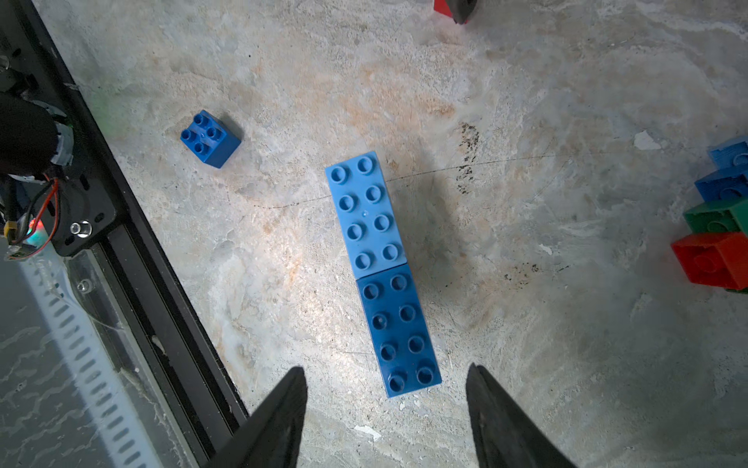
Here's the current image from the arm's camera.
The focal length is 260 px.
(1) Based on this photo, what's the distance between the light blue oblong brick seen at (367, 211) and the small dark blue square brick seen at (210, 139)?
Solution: The 3D distance between the light blue oblong brick seen at (367, 211) and the small dark blue square brick seen at (210, 139) comes to 16.4 centimetres.
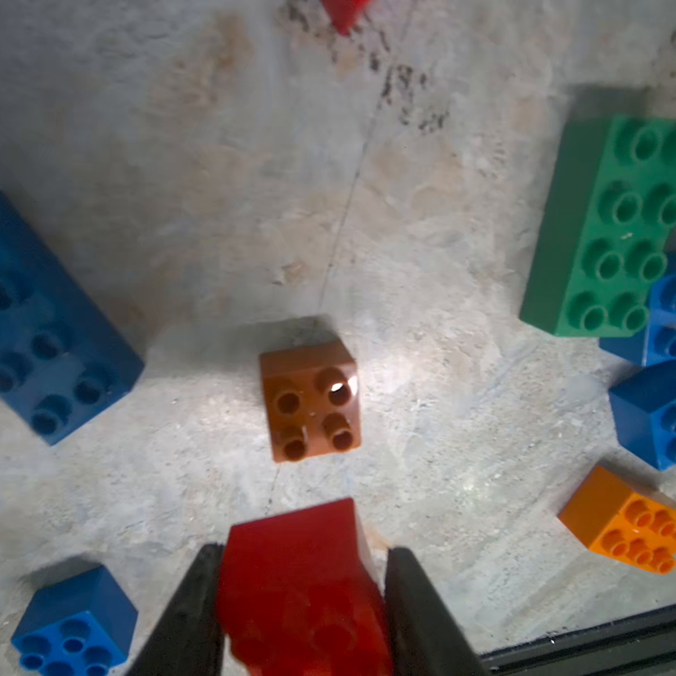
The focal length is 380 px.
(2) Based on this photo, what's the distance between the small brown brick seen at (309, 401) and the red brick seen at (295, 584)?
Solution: The 3D distance between the small brown brick seen at (309, 401) and the red brick seen at (295, 584) comes to 5.3 centimetres.
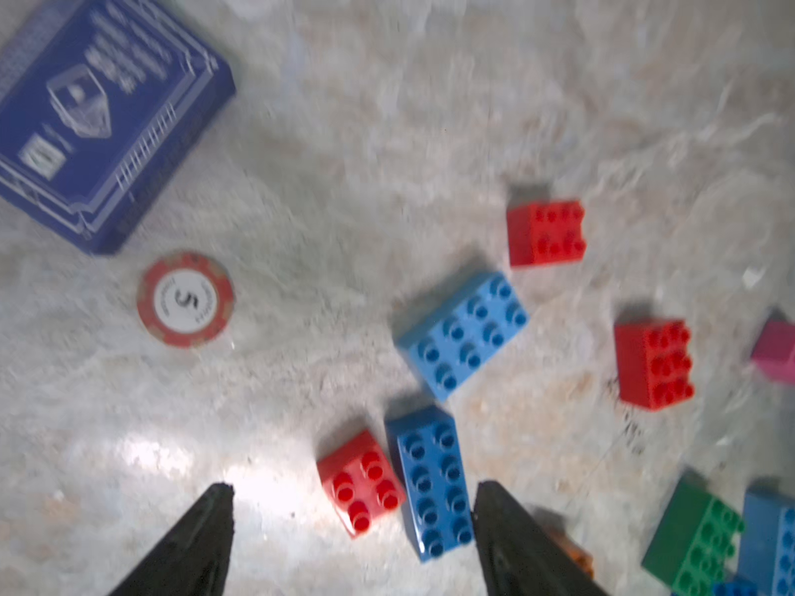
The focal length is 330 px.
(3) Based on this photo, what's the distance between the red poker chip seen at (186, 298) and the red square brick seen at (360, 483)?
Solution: The 3D distance between the red poker chip seen at (186, 298) and the red square brick seen at (360, 483) comes to 11.4 centimetres.
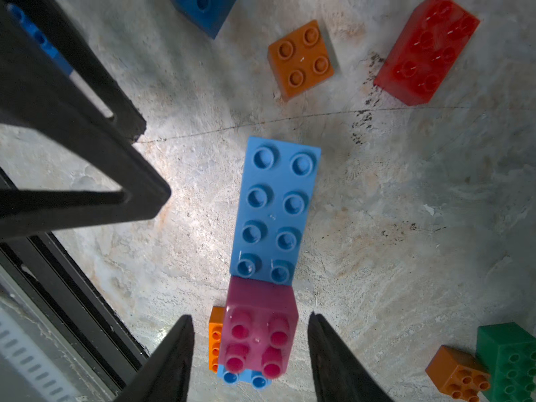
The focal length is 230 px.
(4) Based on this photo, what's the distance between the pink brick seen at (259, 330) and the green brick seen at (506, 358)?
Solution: The 3D distance between the pink brick seen at (259, 330) and the green brick seen at (506, 358) comes to 24.2 centimetres.
